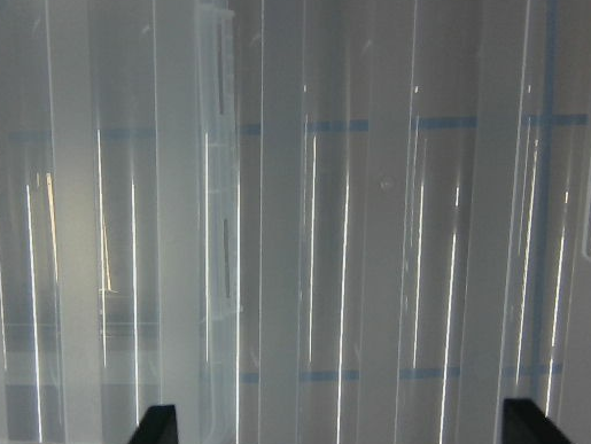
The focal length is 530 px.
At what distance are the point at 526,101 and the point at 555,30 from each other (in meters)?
0.066

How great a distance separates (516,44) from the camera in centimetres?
47.2

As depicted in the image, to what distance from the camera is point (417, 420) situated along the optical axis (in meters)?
0.528

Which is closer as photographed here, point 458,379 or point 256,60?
point 256,60

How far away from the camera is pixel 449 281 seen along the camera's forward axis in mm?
506

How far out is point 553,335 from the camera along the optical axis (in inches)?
20.24

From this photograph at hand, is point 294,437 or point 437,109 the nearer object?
point 437,109

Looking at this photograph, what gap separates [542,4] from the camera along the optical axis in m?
0.467

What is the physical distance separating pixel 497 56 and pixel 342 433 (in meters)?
0.385

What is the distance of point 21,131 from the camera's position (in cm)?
48.6

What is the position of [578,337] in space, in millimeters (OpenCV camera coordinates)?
(274, 112, 514)

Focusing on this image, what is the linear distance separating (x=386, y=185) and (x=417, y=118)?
0.216 ft

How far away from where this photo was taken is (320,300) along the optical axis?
0.510m

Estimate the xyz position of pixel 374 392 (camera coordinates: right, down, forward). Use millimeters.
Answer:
(78, 168, 524)

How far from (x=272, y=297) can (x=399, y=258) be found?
0.126m

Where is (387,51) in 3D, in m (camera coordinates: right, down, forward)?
(0.082, -0.152, 0.474)

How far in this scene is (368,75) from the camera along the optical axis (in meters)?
0.477

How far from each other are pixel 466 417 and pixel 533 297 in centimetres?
13.5

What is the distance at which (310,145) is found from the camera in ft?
1.598

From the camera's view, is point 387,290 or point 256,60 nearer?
point 256,60

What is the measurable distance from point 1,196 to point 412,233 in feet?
1.256
